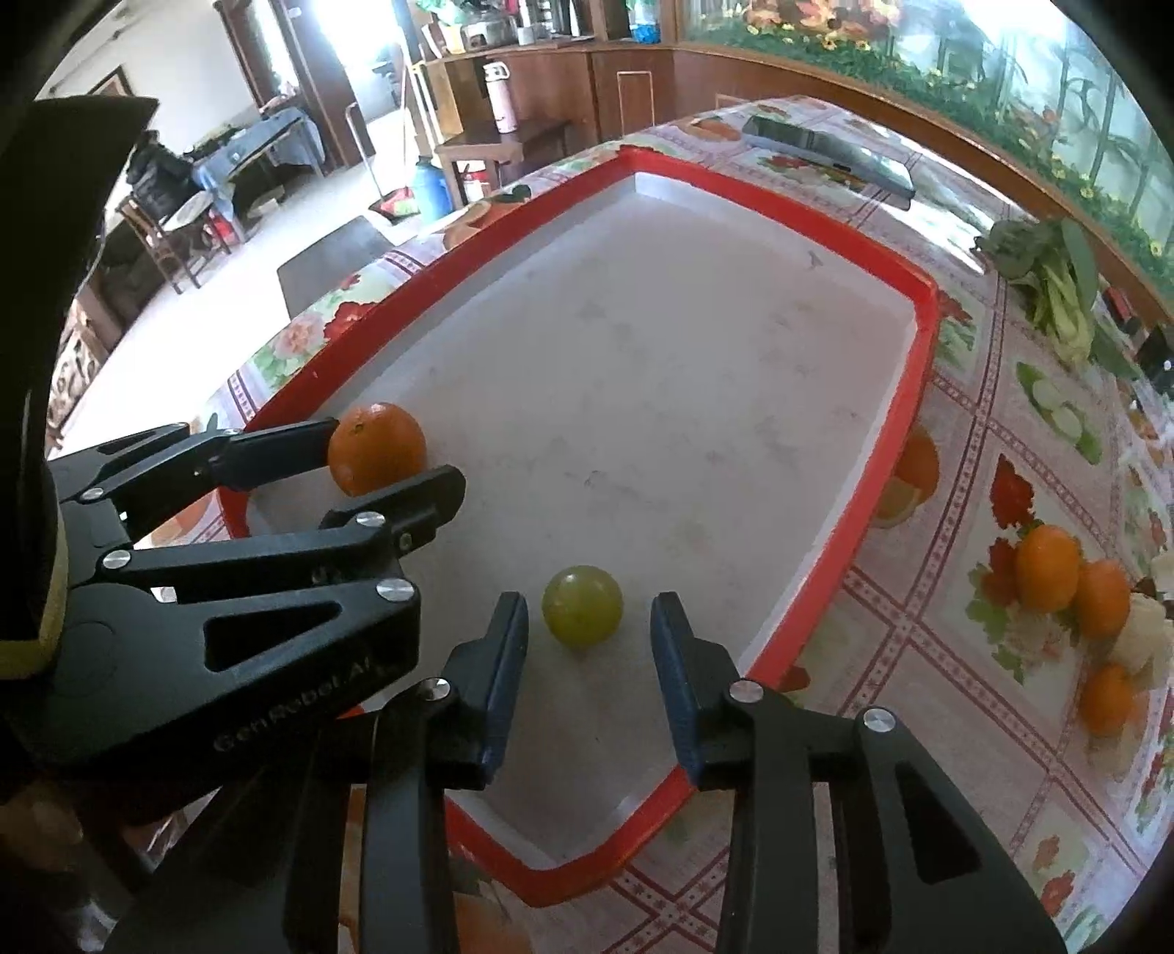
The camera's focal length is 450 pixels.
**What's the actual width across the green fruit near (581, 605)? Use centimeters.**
2.3 cm

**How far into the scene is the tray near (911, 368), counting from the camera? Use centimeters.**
14.5 cm

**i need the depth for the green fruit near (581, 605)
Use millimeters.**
117 mm

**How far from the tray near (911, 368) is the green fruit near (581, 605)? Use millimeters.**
160 mm

